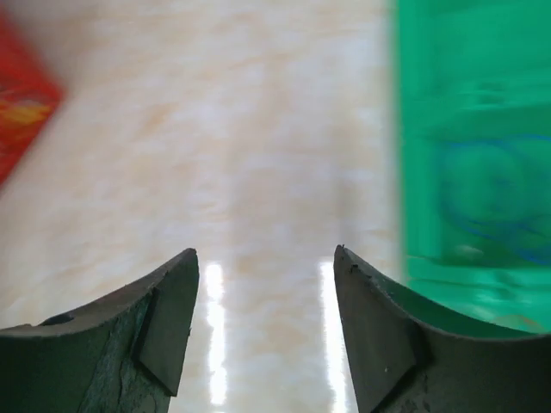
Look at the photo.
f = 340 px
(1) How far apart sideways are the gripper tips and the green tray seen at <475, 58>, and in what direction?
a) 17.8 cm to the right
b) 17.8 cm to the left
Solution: a
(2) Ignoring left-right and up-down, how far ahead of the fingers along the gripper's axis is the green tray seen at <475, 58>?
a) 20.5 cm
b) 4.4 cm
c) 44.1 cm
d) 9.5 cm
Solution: a
